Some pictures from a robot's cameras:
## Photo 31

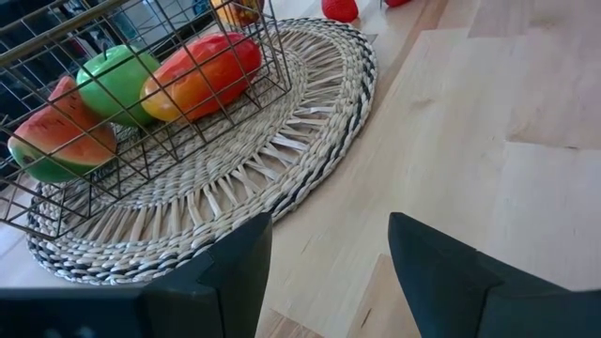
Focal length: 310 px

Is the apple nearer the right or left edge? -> left
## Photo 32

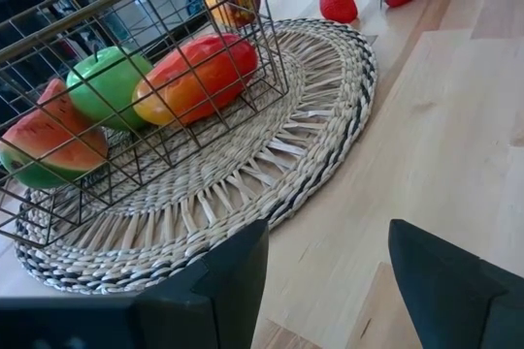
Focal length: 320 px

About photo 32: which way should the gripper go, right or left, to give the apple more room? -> right
